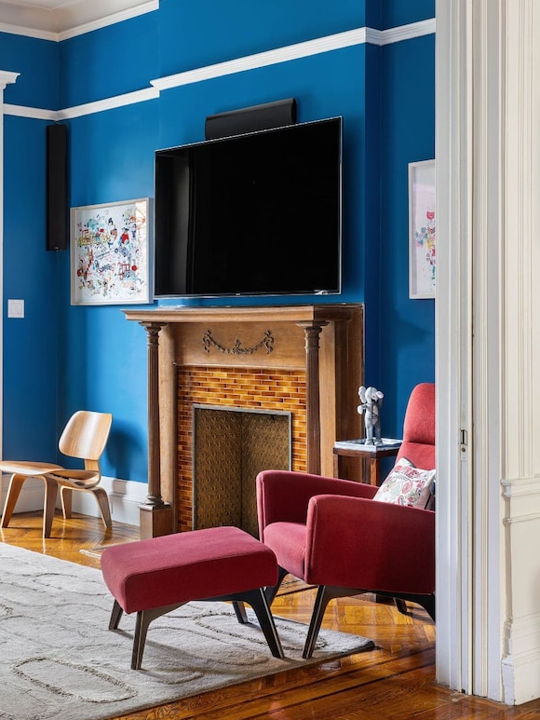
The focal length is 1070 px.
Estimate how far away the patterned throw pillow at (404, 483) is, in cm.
404.3
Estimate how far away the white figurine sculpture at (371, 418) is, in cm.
472.3
